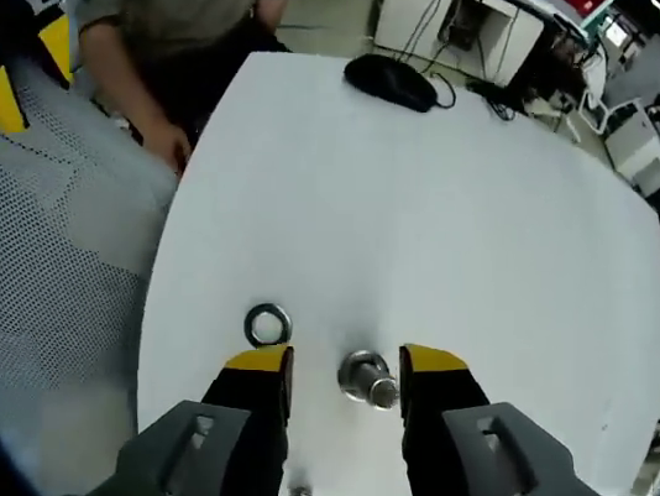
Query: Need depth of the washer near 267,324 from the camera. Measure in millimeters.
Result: 188 mm
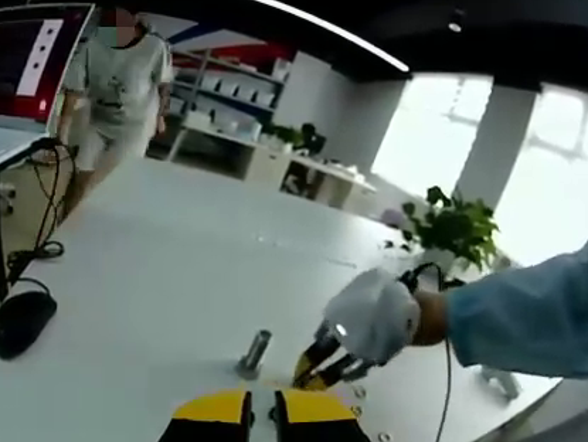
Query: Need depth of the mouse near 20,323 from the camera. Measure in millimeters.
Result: 215 mm
